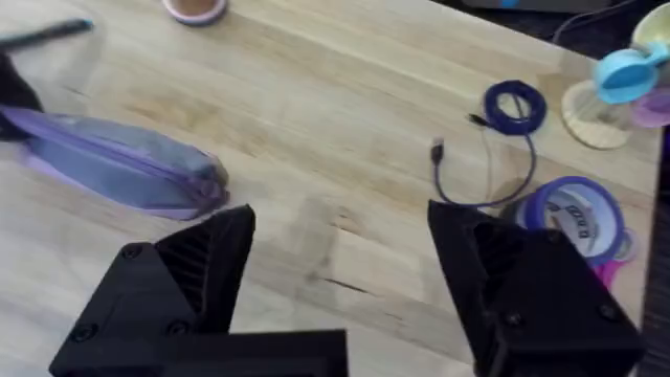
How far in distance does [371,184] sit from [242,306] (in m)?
0.201

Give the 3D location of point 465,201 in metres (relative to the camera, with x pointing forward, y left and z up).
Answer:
(0.470, -0.154, -0.023)

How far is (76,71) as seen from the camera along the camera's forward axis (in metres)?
0.476

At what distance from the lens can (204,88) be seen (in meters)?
0.484

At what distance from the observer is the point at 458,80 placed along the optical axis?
1.712ft

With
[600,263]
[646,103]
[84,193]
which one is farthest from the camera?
[646,103]

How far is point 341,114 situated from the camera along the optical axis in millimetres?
490

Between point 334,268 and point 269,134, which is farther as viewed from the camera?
point 269,134

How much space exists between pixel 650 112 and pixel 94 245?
671 millimetres

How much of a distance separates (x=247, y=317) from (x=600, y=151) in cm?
49.3

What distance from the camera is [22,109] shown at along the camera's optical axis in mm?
365

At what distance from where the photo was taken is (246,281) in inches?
16.51

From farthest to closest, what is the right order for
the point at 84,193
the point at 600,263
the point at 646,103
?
the point at 646,103
the point at 84,193
the point at 600,263

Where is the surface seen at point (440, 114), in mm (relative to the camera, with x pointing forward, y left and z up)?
(503, -132, 90)

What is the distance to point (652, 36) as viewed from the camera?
419 millimetres

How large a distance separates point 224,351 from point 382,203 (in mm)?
375

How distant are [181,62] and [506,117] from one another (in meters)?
0.425

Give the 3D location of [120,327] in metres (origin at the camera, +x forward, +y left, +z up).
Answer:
(0.106, 0.061, -0.040)

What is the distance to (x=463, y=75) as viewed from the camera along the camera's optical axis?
0.525 metres

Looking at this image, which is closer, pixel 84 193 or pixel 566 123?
pixel 84 193

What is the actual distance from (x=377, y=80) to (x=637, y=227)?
37.8cm

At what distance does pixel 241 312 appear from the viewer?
41.0 centimetres

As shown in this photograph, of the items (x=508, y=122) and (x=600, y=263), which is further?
(x=508, y=122)
